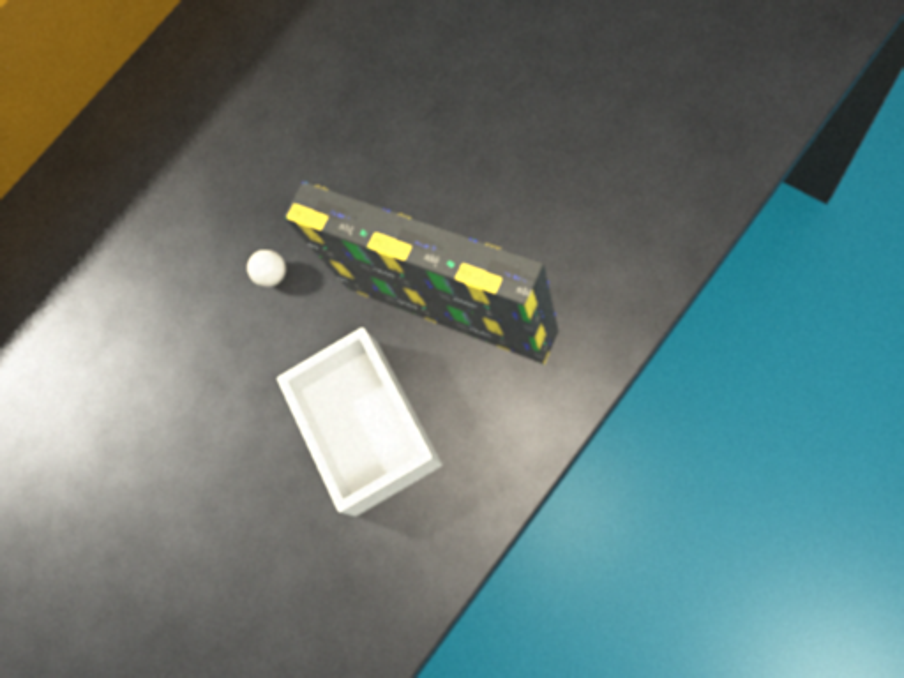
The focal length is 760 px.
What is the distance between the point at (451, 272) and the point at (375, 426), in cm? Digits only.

22.0

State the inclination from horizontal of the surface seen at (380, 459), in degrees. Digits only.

0

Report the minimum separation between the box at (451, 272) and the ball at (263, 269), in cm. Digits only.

7.1

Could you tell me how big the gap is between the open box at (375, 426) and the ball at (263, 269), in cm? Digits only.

11.5

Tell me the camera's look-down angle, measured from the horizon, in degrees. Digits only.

68

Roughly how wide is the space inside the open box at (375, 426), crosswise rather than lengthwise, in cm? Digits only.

8.5

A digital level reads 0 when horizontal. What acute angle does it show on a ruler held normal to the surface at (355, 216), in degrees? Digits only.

90

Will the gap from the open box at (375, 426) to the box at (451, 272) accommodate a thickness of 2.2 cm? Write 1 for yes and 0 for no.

1

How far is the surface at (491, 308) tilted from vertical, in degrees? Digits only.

0

